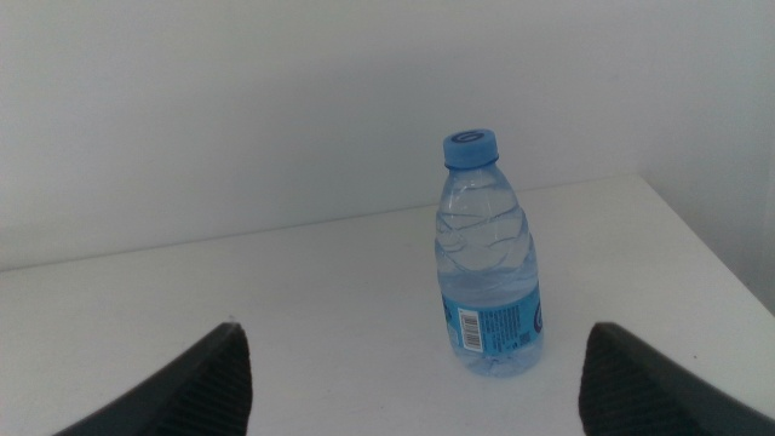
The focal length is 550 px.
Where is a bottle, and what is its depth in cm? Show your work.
Location: (486, 250)
Edges: (473, 130), (497, 376)
Size in the image = sqrt((497 - 473)^2 + (376 - 130)^2) = 247 px
True size ≈ 16.3 cm
Distance from the camera = focal length * true size / size in the image = 550 * 16.3 / 247 = 36.3 cm
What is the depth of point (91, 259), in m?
0.663
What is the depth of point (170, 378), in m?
0.090
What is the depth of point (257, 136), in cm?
62.9
